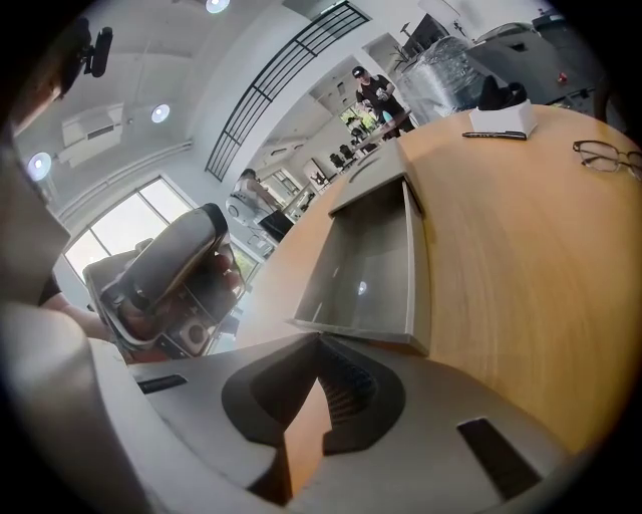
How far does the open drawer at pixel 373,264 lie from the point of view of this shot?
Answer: The range from the camera to the open drawer at pixel 373,264 is 18.3 centimeters.
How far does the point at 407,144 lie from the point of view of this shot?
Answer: The range from the camera to the point at 407,144 is 41.1 centimeters.
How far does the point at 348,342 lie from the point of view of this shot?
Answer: The range from the camera to the point at 348,342 is 9.1 centimeters.
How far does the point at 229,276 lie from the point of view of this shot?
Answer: The range from the camera to the point at 229,276 is 13.1 centimeters.
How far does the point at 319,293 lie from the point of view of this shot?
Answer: The range from the camera to the point at 319,293 is 16.9 centimeters.
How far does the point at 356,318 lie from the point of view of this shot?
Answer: The range from the camera to the point at 356,318 is 15.4 centimeters.
